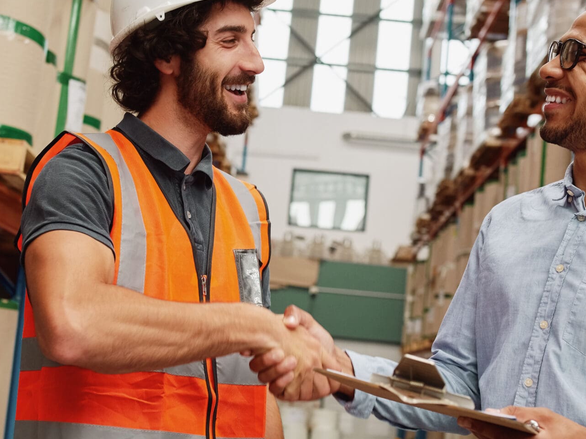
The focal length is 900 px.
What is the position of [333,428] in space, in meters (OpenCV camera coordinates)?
(0.68, 3.54, 15.17)

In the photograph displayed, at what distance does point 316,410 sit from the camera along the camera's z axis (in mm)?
15483

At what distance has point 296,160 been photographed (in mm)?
19588

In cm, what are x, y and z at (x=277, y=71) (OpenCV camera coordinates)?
(-36, -347, 2101)

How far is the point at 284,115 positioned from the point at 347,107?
6.48 ft

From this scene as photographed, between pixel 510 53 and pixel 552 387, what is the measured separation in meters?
6.37

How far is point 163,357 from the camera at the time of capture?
1.52 meters

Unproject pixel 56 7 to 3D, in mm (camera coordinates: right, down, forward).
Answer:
(-1104, -993, 4174)

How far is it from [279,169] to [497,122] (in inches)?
461

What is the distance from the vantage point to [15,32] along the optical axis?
3.42 metres

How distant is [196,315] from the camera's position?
5.06 ft

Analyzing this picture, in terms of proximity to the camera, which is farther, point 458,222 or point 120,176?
point 458,222

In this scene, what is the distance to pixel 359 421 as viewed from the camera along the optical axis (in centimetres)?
1702

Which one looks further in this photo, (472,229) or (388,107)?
(388,107)

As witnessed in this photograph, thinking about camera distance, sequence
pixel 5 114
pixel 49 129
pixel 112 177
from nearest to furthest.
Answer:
1. pixel 112 177
2. pixel 5 114
3. pixel 49 129

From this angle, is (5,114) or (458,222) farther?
(458,222)

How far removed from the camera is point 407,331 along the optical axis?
15109 millimetres

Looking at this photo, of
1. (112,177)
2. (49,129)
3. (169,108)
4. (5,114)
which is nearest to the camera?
(112,177)

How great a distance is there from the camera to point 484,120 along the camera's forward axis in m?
8.43

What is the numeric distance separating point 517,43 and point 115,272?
21.0 feet

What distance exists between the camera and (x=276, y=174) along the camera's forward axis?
1945 centimetres

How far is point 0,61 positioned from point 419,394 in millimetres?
2515

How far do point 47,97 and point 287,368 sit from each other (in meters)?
2.71
